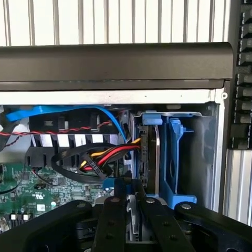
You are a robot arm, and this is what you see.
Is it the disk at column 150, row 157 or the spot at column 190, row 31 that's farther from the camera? The more distant is the spot at column 190, row 31.
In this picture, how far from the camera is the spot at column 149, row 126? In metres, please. 0.188 metres, roughly.
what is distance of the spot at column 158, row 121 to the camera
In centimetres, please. Around 17.7 centimetres.
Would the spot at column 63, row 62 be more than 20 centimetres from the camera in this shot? no
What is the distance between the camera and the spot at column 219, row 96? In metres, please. Approximately 0.166 metres.
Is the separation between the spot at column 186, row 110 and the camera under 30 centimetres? yes
